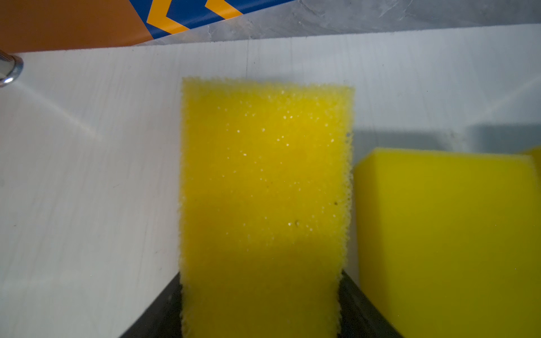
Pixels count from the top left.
more remote of the spot at pixel column 86, row 34 and the spot at pixel column 111, row 270	The spot at pixel column 86, row 34
the spot at pixel column 476, row 310 camera distance	7 cm
the spot at pixel column 239, row 16 / the spot at pixel column 111, row 270 distance	30 cm
depth to the spot at pixel column 357, row 260	11 cm
the spot at pixel column 128, row 284 depth	11 cm
depth of the spot at pixel column 239, row 16	26 cm
distance from camera to the spot at pixel column 332, row 327	8 cm
